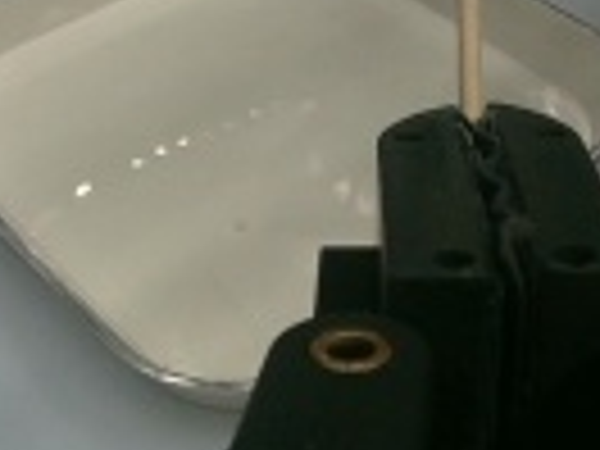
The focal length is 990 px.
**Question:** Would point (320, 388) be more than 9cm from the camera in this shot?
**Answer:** no

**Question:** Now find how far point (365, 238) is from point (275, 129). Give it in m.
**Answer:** 0.043m

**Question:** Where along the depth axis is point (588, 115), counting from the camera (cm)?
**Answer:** 25.3cm

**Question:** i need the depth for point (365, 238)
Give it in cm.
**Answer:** 23.1cm

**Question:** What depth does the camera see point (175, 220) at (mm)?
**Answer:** 235mm

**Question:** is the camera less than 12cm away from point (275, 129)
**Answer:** no

